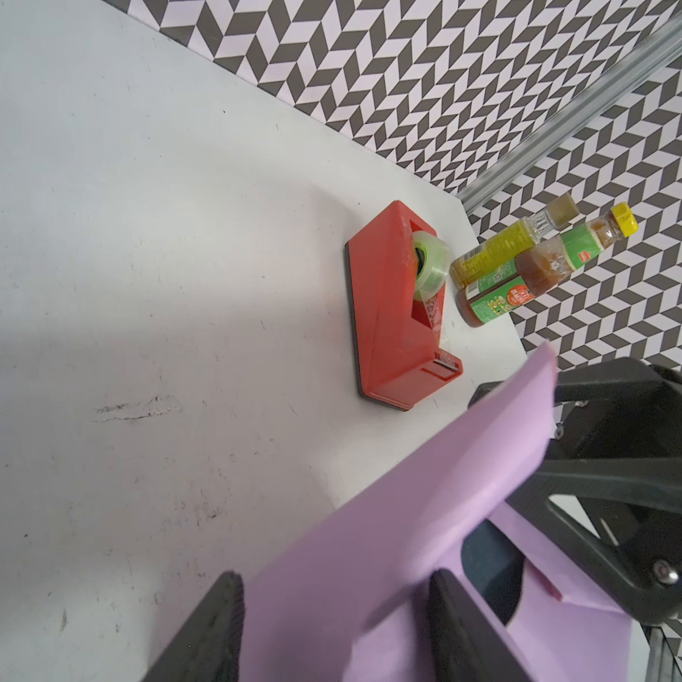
How far is the red tape dispenser at x=395, y=319 from the end effector fingertips, in centimeters? No need to be exact.
About 23 centimeters
